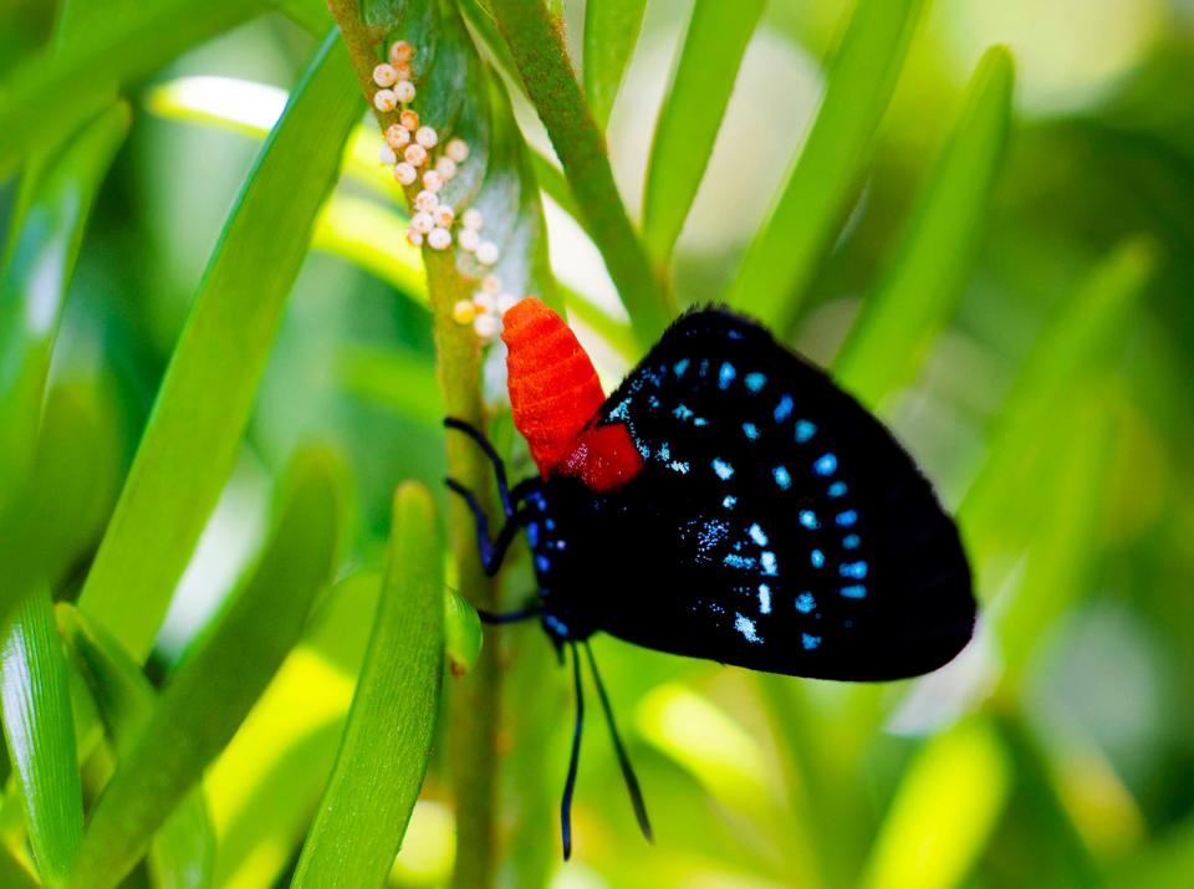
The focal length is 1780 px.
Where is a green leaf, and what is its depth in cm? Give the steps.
Position in the image: (219, 357)
Opposite edges: (115, 631), (338, 44)
Span in the image = √((338 - 115)² + (631 - 44)²) = 628 px
Real span ≈ 3.2 cm
Distance = focal length · real span / span in the image = 1780 · 3.2 / 628 = 9.1 cm
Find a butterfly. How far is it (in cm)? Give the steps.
Position in the image: (719, 512)
Opposite edges: (450, 418), (973, 617)
Span in the image = √((973 - 450)² + (617 - 418)²) = 560 px
Real span ≈ 2.8 cm
Distance = focal length · real span / span in the image = 1780 · 2.8 / 560 = 8.9 cm
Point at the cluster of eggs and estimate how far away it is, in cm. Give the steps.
Position in the image: (433, 179)
Opposite edges: (391, 45), (495, 333)
Span in the image = √((495 - 391)² + (333 - 45)²) = 306 px
Real span ≈ 1.5 cm
Distance = focal length · real span / span in the image = 1780 · 1.5 / 306 = 8.7 cm
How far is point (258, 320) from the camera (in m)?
0.090
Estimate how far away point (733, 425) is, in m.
0.088
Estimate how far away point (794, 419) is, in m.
0.086
